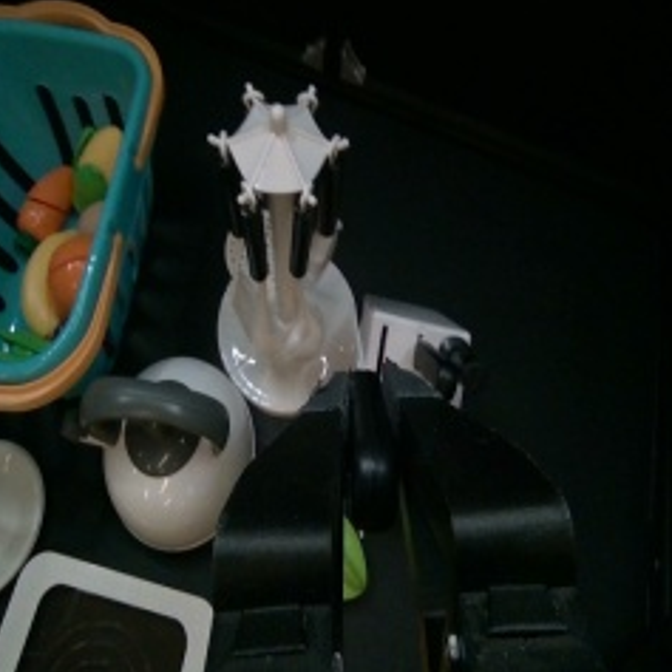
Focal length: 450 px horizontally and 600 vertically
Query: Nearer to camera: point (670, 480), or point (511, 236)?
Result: point (670, 480)
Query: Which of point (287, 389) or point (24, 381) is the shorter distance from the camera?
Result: point (24, 381)
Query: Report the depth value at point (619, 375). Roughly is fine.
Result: 462 millimetres
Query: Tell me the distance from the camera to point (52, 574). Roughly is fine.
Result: 369 millimetres
